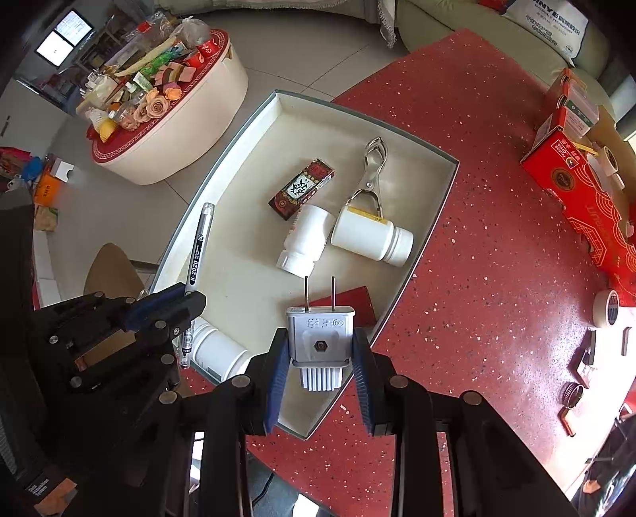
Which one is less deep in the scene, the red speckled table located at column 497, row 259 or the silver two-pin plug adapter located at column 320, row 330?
the silver two-pin plug adapter

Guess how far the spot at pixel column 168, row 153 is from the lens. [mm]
705mm

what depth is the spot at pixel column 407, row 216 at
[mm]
214mm

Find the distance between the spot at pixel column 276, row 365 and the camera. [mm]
87mm

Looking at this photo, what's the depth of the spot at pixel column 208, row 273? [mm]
236mm

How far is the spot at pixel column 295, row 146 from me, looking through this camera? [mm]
237mm

